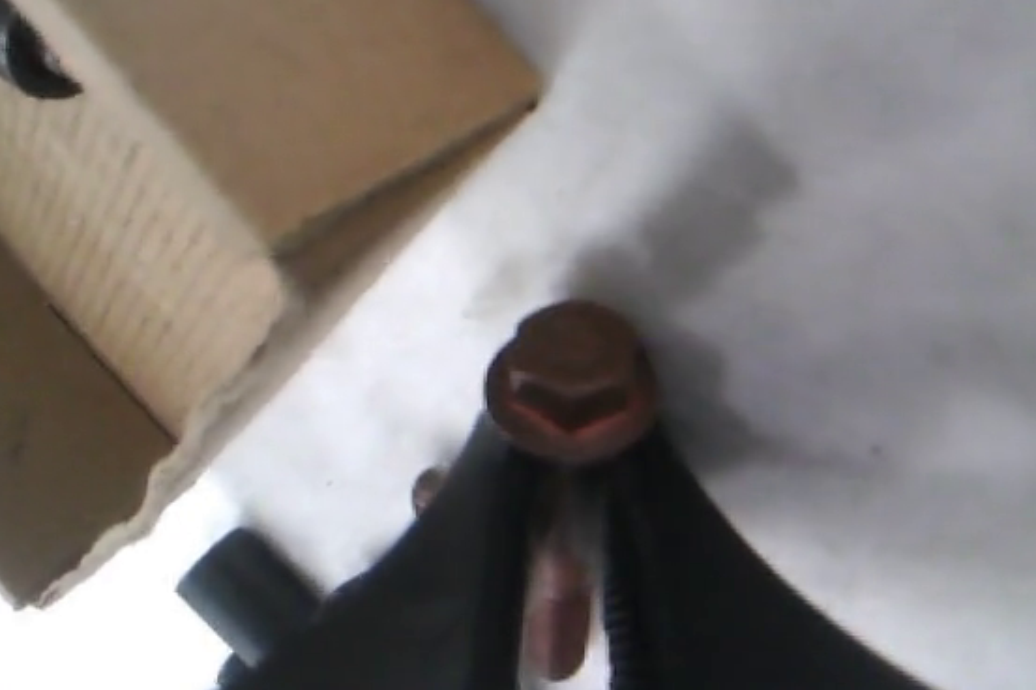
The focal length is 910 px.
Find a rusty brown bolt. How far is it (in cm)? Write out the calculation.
Position in the image: (566, 383)
Endpoints: (496, 423), (643, 349)
Size in pixels = √((643 - 496)² + (423 - 349)²) = 165 px
True size ≈ 1.9 cm
Distance from the camera = focal length × true size / size in pixels = 910 × 1.9 / 165 = 10.5 cm
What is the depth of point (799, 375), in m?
0.099
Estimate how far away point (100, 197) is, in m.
0.165
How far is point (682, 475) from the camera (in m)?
0.096
